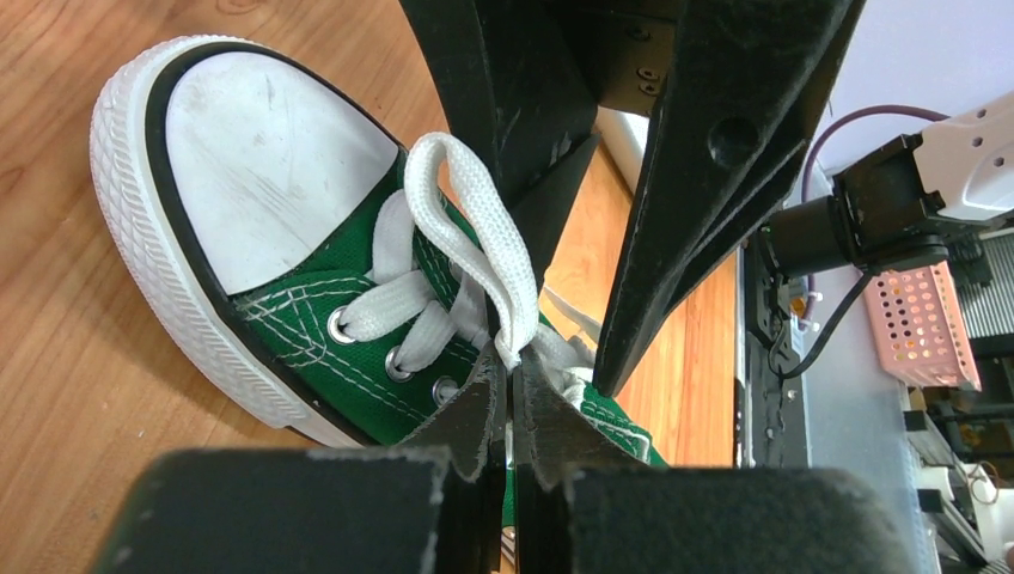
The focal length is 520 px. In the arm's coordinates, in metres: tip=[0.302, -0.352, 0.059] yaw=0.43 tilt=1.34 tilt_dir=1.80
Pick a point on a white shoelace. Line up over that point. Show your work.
White shoelace: pixel (498, 275)
Where the gripper would land: (511, 352)
Offset right in the picture ≈ -0.026 m
Offset up in the picture ≈ 0.009 m
Picture right, in the arm's axes = (cos(yaw), sin(yaw)) = (cos(0.43), sin(0.43)) = (0.909, 0.417)
Picture up, in the arm's axes = (-sin(yaw), cos(yaw)) = (-0.417, 0.909)
Move = offset right · picture right + offset up · picture up = -0.026 · (0.909, 0.417) + 0.009 · (-0.417, 0.909) = (-0.027, -0.003) m
New position = tip + move = (0.302, -0.352) + (-0.027, -0.003) = (0.275, -0.355) m
Length of the move = √((-0.027)² + (-0.003)²) = 0.027 m
Lined up to begin with (within 0.02 m)? 0.027 ≥ 0.02, so no
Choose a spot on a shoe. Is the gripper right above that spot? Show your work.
Shoe: pixel (315, 274)
Where the gripper would land: (511, 352)
Offset right in the picture ≈ -0.057 m
Offset up in the picture ≈ 0.010 m
Picture right, in the arm's axes = (cos(yaw), sin(yaw)) = (cos(0.43), sin(0.43)) = (0.909, 0.417)
Picture up, in the arm's axes = (-sin(yaw), cos(yaw)) = (-0.417, 0.909)
Move = offset right · picture right + offset up · picture up = -0.057 · (0.909, 0.417) + 0.010 · (-0.417, 0.909) = (-0.056, -0.015) m
New position = tip + move = (0.302, -0.352) + (-0.056, -0.015) = (0.246, -0.367) m
Length of the move = √((-0.056)² + (-0.015)²) = 0.058 m
Lined up (within 0.02 m)? 0.058 ≥ 0.02, so no
